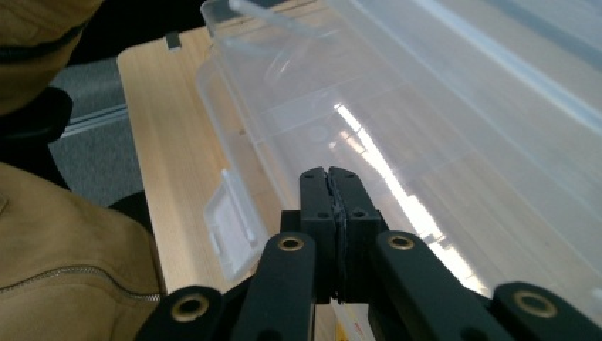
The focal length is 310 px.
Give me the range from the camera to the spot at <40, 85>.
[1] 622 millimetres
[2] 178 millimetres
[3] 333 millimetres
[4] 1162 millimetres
3
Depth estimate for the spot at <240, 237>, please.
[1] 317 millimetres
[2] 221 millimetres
2
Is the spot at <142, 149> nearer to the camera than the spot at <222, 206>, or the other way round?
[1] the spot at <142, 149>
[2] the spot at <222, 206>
2
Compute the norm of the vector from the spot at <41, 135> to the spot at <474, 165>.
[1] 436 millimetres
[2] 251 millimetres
1
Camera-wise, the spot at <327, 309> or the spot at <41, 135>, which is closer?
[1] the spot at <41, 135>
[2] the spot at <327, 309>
2
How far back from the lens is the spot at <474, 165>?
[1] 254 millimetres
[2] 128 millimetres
1
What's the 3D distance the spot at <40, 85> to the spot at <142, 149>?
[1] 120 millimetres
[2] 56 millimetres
1
